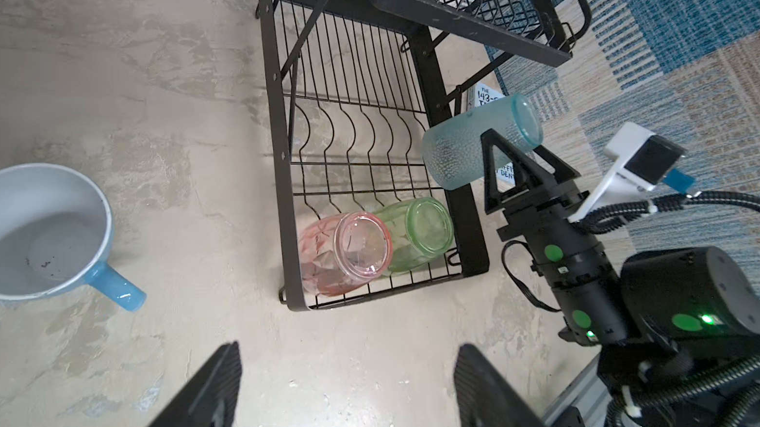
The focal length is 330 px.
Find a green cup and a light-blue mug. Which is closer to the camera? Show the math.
Green cup: pixel (419, 225), depth ≈ 35.2 cm
Light-blue mug: pixel (60, 241), depth ≈ 28.9 cm
Comparison: 28.9 < 35.2
Closer to the camera: light-blue mug
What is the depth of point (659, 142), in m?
0.257
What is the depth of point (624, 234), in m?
0.640
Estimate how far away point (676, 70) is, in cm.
55.2
